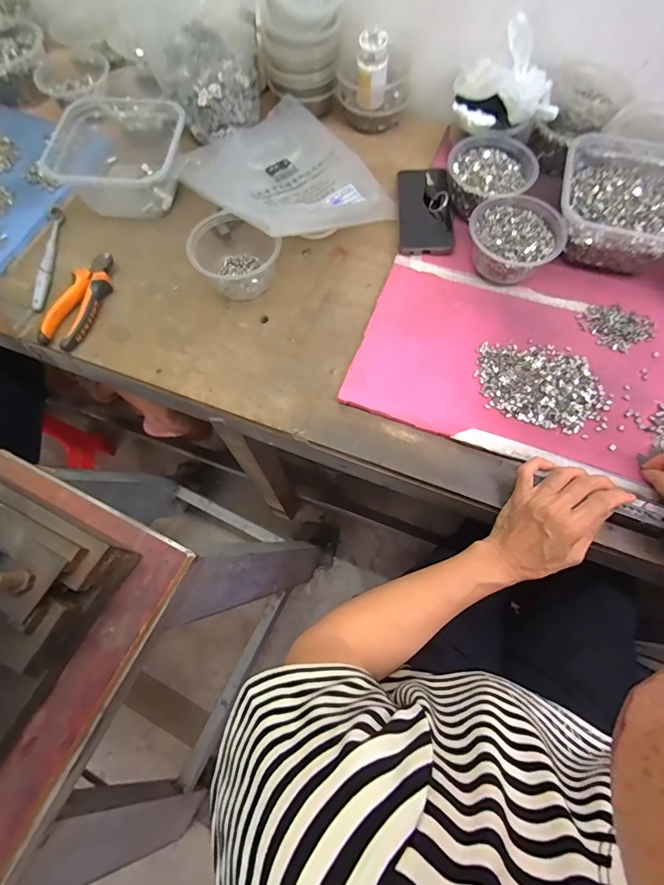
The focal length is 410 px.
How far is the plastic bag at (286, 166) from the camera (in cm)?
58.1
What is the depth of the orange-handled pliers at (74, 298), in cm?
54.6
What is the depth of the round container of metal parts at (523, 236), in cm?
53.5
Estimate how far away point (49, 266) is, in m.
0.566
